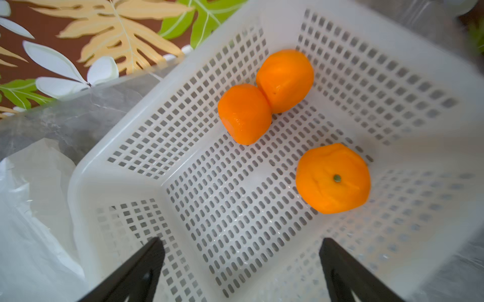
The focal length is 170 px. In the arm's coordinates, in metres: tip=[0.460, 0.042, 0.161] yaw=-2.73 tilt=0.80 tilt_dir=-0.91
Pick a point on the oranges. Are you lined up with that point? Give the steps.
Oranges: pixel (333, 178)
Spot straight below the gripper: (268, 224)
Offset right in the image: about 0.075 m
Offset up in the image: about 0.048 m
Image right, in the arm's axes = (cos(yaw), sin(yaw)) = (cos(-2.73), sin(-2.73)) = (-0.916, -0.400)
Image up, in the arm's axes = (-sin(yaw), cos(yaw)) = (0.400, -0.916)
Move = offset right * image right + offset up * image up = 0.075 * (-0.916, -0.400) + 0.048 * (0.400, -0.916) = (-0.049, -0.074) m
Target = tip + move = (0.460, 0.042) + (-0.049, -0.074) = (0.411, -0.032) m
Length of the move = sqrt((-0.049)^2 + (-0.074)^2) = 0.089 m
Lined up (within 0.02 m)? 0.089 >= 0.02, so no
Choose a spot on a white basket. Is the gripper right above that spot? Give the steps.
White basket: pixel (78, 183)
Spot straight below the gripper: (268, 224)
Offset right in the image: about -0.200 m
Offset up in the image: about 0.042 m
Image right, in the arm's axes = (cos(yaw), sin(yaw)) = (cos(-2.73), sin(-2.73)) = (-0.916, -0.400)
Image up, in the arm's axes = (-sin(yaw), cos(yaw)) = (0.400, -0.916)
Move = offset right * image right + offset up * image up = -0.200 * (-0.916, -0.400) + 0.042 * (0.400, -0.916) = (0.200, 0.042) m
Target = tip + move = (0.460, 0.042) + (0.200, 0.042) = (0.660, 0.084) m
Length of the move = sqrt(0.200^2 + 0.042^2) = 0.204 m
Lined up (within 0.02 m)? 0.204 >= 0.02, so no
